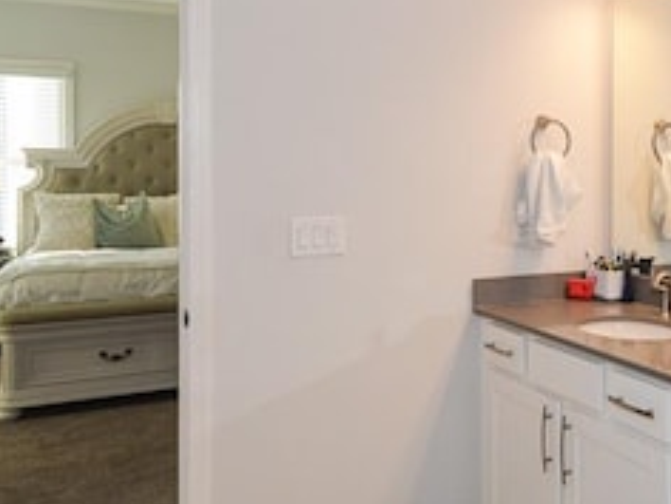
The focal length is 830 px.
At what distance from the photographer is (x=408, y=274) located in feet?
9.41

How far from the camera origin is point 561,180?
112 inches

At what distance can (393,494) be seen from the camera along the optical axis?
2923mm

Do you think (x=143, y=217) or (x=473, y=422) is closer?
(x=473, y=422)

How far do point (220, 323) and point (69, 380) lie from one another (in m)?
2.88

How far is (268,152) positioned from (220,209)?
0.23 metres

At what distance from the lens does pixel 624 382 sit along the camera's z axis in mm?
2035

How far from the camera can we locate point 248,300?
8.92 feet

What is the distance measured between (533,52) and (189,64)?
3.87 ft

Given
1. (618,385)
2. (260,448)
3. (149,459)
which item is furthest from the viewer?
(149,459)

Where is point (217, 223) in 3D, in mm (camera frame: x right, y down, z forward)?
(-321, -88, 2664)

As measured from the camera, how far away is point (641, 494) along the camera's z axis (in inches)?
77.7

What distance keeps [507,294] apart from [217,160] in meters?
1.09

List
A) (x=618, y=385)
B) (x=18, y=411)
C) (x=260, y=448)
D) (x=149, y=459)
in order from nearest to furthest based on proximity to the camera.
(x=618, y=385) < (x=260, y=448) < (x=149, y=459) < (x=18, y=411)

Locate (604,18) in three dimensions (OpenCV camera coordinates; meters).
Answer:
(1.02, -0.90, 3.01)

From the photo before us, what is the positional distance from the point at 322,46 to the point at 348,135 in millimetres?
289

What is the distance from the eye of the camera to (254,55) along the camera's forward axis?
2.67 m

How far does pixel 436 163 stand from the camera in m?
2.87

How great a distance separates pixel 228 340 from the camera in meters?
2.71

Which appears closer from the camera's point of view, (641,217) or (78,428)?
(641,217)

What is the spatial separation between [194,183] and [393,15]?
2.77 feet

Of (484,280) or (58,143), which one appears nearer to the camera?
(484,280)

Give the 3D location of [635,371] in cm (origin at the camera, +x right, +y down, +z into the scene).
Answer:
(75, 31, 198)
